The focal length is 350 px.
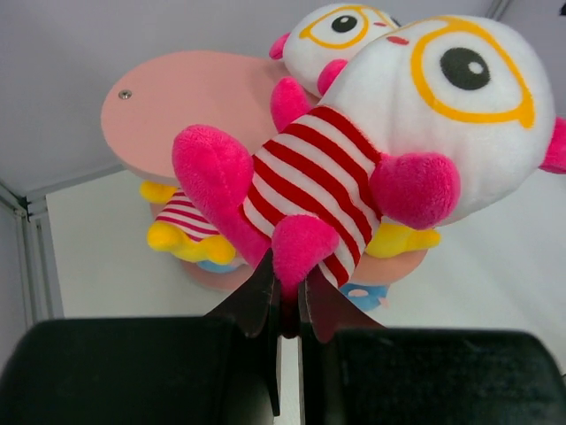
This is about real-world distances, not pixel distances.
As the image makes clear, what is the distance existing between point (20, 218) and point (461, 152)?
0.833 m

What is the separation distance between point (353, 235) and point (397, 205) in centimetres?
2.2

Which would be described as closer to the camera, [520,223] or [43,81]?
[43,81]

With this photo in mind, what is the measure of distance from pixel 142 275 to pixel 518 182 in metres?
0.613

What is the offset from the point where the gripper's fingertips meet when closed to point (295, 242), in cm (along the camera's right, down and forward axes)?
(0.2, -0.9, -3.0)

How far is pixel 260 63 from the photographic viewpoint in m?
0.386

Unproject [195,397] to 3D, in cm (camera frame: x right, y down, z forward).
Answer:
(-0.8, 1.6, 2.9)

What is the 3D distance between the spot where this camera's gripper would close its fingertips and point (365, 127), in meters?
0.065

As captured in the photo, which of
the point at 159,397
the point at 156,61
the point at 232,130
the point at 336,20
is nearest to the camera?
the point at 159,397

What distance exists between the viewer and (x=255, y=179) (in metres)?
0.158

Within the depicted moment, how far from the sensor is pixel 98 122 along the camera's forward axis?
65.1 centimetres

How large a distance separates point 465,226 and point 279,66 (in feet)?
1.762

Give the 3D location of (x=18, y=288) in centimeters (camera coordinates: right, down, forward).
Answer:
(-49.0, 13.6, 62.1)

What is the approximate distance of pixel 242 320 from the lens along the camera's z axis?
7.5 cm

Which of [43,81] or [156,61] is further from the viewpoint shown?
[43,81]

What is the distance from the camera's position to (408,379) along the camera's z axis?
3.0 cm

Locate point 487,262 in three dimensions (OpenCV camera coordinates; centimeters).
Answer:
(39.4, 9.7, 67.4)

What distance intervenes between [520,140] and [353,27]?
197 mm

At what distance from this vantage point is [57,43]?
514mm

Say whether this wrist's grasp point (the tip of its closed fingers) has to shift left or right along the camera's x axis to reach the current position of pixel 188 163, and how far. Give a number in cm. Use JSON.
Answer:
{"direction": "left", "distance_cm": 4.5}

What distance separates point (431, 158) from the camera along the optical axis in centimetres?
13.4

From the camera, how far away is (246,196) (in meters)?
0.158

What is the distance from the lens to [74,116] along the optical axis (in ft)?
2.031

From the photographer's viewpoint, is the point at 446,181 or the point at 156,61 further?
the point at 156,61

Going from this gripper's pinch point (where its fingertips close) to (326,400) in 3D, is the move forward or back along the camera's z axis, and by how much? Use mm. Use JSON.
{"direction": "back", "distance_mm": 108}

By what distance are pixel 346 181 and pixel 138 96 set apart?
0.292 m

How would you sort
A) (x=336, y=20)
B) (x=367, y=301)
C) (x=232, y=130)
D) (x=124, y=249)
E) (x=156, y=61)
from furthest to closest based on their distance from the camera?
(x=124, y=249) → (x=367, y=301) → (x=156, y=61) → (x=232, y=130) → (x=336, y=20)
